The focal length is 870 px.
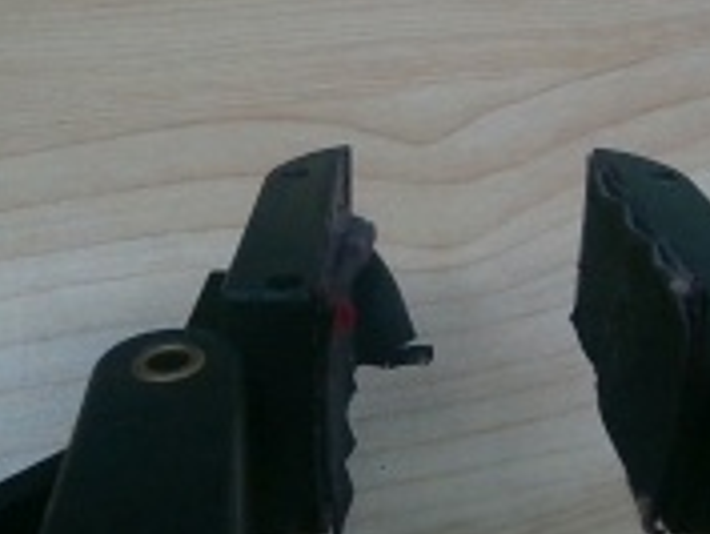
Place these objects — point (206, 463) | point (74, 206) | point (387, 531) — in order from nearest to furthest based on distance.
point (206, 463)
point (387, 531)
point (74, 206)

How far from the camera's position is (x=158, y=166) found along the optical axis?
167 millimetres

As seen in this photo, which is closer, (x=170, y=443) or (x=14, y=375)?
(x=170, y=443)

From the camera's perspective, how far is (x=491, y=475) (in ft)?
0.460

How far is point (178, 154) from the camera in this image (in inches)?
6.63

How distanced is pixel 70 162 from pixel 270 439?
102mm

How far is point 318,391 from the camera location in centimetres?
7.9

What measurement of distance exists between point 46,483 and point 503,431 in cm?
8.8

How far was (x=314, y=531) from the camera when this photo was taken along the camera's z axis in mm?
85

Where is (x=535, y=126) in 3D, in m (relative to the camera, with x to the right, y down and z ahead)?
(0.038, -0.030, 0.180)

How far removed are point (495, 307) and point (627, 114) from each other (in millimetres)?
59

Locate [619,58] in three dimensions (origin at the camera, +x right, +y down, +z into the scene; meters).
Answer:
(0.060, -0.048, 0.193)

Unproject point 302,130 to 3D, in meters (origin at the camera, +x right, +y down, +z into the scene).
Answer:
(-0.010, -0.028, 0.174)

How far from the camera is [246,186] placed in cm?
16.6

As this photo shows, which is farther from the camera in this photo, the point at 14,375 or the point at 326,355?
the point at 14,375

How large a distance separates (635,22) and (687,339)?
145 millimetres

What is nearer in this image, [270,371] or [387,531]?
[270,371]

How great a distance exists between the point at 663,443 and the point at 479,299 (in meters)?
0.077

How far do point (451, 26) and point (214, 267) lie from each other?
0.267 ft

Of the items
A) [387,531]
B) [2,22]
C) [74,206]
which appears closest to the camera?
[387,531]

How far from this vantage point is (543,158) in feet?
0.575

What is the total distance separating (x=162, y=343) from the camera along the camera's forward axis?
76mm

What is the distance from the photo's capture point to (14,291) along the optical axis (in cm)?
15.0
